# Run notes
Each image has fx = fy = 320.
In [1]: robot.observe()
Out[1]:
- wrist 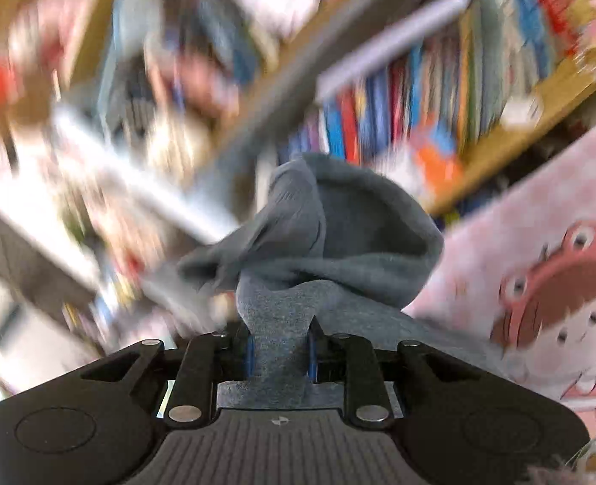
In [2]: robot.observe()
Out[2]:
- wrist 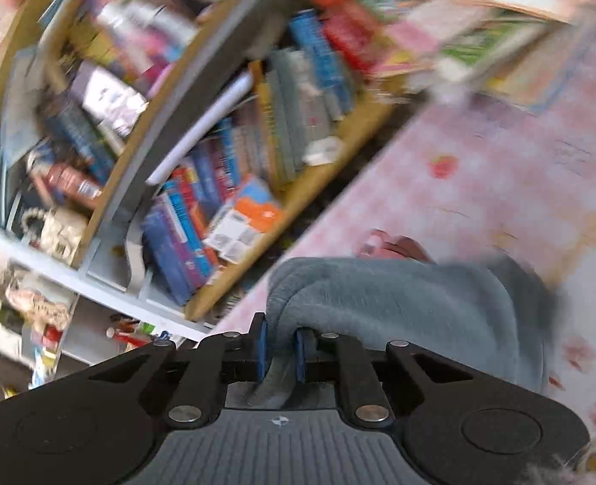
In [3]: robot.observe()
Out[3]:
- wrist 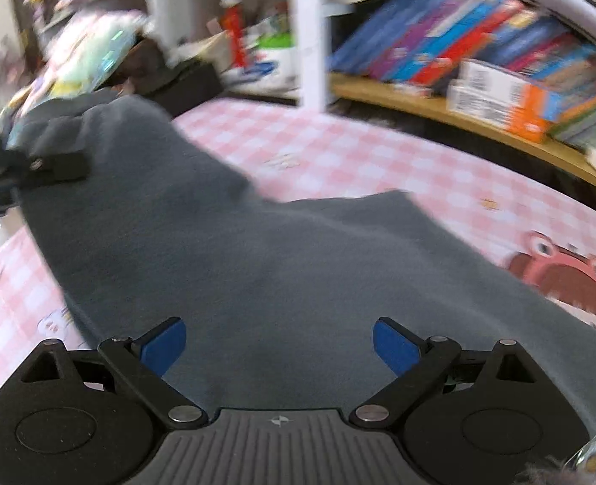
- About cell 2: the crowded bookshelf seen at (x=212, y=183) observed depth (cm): 55
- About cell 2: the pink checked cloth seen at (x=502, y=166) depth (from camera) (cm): 29
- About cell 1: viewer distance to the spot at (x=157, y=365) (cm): 8
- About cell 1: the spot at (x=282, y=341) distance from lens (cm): 12
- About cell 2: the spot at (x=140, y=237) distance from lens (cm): 57
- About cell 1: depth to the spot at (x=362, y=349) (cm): 9
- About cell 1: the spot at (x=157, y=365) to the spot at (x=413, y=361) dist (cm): 7
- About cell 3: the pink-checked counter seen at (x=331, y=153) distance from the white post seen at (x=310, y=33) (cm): 18
